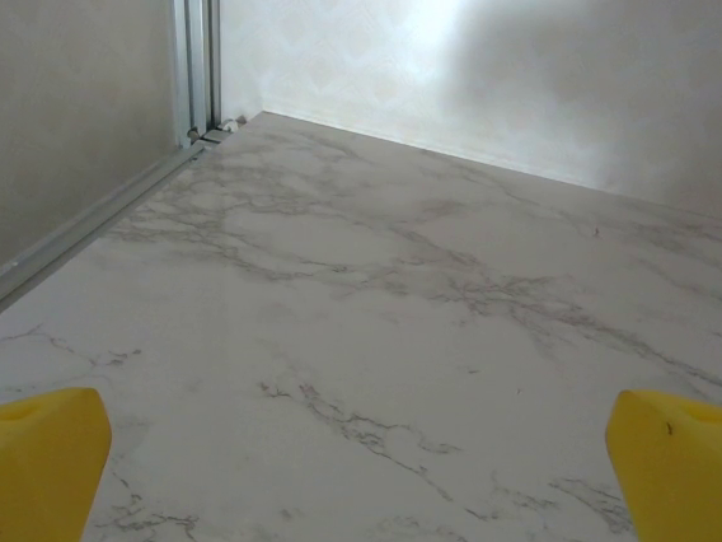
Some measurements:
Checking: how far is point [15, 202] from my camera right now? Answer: about 0.331 m
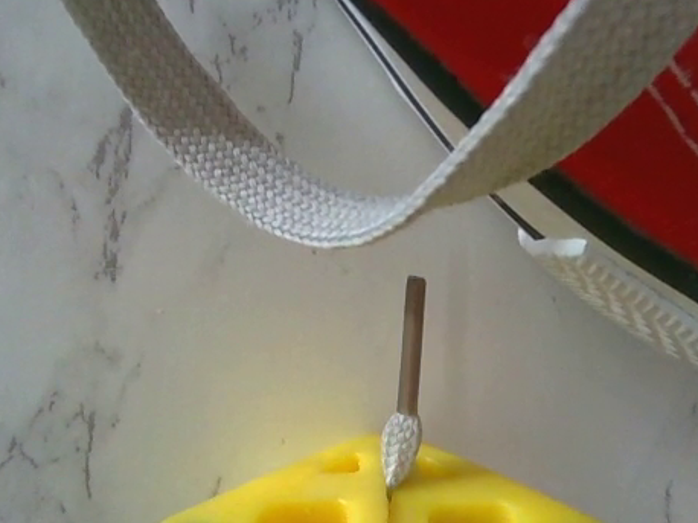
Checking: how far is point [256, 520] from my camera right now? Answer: about 0.071 m
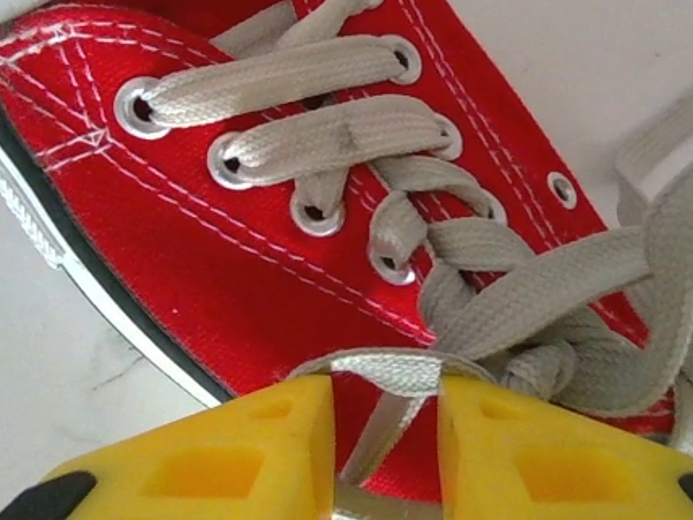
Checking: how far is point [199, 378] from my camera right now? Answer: about 0.110 m
